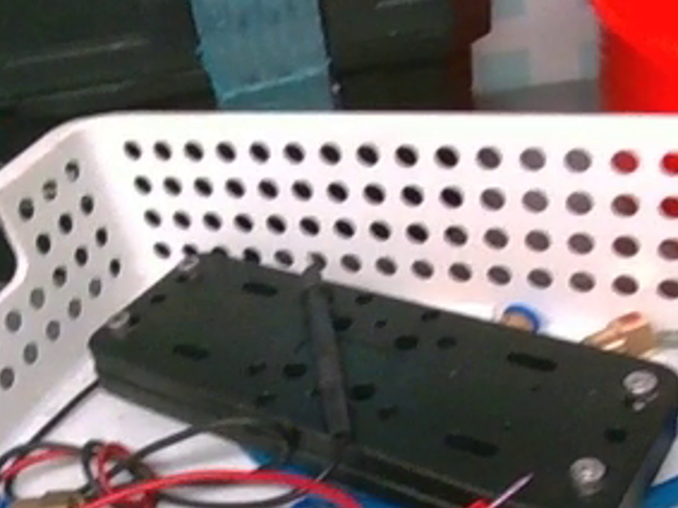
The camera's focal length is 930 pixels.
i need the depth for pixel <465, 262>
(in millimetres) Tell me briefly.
The distance between the lens and pixel <465, 262> is 343mm.
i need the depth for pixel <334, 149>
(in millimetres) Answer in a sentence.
The distance between the camera and pixel <334, 149> comes out to 348mm.
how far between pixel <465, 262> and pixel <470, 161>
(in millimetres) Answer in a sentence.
The direct distance between pixel <465, 262> and pixel <470, 161> works out to 41mm.
